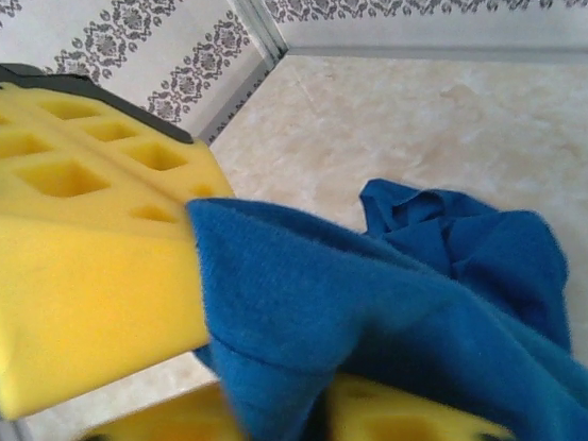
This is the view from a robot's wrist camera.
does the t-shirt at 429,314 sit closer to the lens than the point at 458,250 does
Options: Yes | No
Yes
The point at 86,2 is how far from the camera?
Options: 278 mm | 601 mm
601 mm
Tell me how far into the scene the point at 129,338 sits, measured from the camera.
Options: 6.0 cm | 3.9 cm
6.0 cm
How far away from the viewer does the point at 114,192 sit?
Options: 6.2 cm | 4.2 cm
6.2 cm
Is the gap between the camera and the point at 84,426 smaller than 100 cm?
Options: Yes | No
Yes
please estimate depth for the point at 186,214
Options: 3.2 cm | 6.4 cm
6.4 cm
